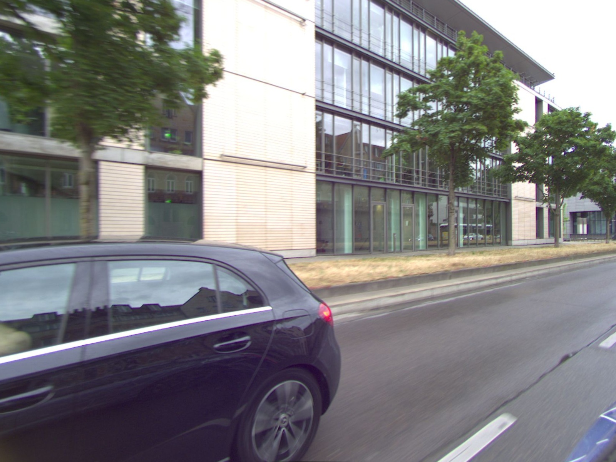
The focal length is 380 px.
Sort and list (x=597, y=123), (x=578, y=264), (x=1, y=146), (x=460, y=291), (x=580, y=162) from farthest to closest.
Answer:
(x=580, y=162), (x=597, y=123), (x=578, y=264), (x=1, y=146), (x=460, y=291)

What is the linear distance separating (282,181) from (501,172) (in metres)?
19.9

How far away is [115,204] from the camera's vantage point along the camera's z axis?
13.1 metres

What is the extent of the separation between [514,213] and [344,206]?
69.3ft

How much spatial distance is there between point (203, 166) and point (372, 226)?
11.0m

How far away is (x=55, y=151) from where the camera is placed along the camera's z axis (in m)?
11.9

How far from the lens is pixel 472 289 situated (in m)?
9.46

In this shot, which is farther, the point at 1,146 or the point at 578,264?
the point at 578,264

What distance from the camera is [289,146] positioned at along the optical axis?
59.0ft

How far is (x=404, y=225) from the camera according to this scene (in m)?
24.5

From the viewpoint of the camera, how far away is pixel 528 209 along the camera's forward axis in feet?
121

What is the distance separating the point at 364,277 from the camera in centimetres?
786

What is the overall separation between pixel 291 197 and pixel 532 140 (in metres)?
19.4

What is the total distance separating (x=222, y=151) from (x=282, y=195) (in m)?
3.44

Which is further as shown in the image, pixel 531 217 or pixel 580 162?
pixel 531 217

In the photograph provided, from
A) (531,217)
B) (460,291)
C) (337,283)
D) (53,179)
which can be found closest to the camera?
(337,283)

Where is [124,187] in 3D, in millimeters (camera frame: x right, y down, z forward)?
(-6388, -1452, 13227)

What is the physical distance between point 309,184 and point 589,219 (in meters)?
67.0

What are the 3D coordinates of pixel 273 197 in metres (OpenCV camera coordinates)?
(-1.55, -1.48, 17.35)

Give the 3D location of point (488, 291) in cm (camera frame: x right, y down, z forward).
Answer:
(426, 137, 905)

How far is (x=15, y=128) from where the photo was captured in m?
11.6

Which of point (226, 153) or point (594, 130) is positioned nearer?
point (226, 153)

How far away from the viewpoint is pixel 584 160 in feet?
93.4
